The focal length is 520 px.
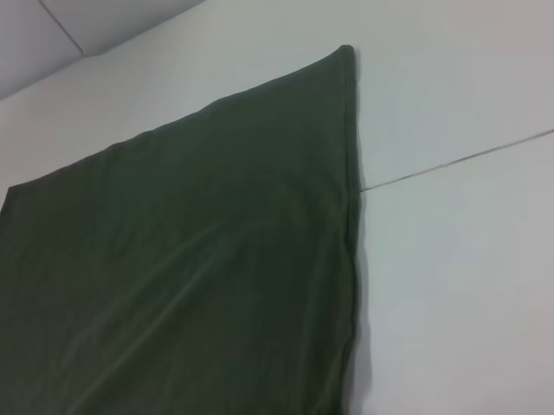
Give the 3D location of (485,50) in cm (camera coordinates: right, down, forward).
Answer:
(18.2, -14.3, 47.4)

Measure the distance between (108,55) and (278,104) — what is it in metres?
0.54

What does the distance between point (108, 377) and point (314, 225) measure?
0.20m

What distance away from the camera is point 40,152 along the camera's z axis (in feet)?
2.70

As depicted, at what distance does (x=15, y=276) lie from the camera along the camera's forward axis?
1.979ft

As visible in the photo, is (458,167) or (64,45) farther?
(64,45)

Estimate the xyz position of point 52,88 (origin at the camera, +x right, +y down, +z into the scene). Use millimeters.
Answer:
(-434, -230, 1002)

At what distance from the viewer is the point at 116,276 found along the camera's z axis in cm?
50.9

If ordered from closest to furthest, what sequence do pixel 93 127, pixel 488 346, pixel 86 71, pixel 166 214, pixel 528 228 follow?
1. pixel 488 346
2. pixel 528 228
3. pixel 166 214
4. pixel 93 127
5. pixel 86 71

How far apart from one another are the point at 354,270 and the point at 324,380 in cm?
8.4

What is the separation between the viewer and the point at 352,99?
515 millimetres

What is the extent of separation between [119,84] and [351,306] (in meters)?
0.65

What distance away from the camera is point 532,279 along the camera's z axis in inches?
12.25

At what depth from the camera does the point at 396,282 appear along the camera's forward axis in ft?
1.16

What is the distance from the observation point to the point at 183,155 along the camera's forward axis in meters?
0.60

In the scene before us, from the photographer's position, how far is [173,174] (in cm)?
58.7

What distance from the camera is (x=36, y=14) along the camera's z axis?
96.0cm

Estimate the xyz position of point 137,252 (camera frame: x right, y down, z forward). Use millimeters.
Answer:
(-143, 42, 522)

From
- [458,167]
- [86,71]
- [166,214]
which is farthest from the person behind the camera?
[86,71]

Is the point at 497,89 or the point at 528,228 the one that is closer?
the point at 528,228

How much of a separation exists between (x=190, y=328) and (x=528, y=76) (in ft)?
1.10

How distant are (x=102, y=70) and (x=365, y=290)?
2.468 feet

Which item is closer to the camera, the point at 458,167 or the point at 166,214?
the point at 458,167
